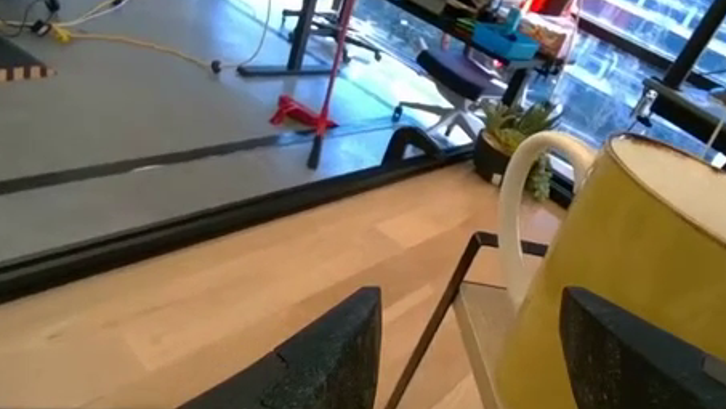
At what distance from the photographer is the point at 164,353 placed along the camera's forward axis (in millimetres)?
366

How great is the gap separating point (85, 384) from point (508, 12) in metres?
2.24

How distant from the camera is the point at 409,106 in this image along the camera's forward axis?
3.12m

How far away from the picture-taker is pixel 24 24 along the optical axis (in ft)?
8.58

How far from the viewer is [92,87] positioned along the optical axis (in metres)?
2.37

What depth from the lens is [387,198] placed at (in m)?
0.63

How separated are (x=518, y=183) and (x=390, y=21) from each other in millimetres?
3547

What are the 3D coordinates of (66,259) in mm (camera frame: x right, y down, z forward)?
(-210, 39, 394)

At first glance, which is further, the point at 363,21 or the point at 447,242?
the point at 363,21

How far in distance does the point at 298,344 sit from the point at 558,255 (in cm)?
14.0

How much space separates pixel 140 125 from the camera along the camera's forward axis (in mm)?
2229

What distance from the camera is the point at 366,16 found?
366.3cm

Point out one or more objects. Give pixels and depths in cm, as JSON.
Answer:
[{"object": "cream mug", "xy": [673, 291], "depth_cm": 14.8}]

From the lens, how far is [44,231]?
1.61 meters

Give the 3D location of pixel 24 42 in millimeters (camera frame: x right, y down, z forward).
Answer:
(-1501, -724, 2505)

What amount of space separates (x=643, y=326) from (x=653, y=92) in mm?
1345

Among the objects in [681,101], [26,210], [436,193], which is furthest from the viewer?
[26,210]
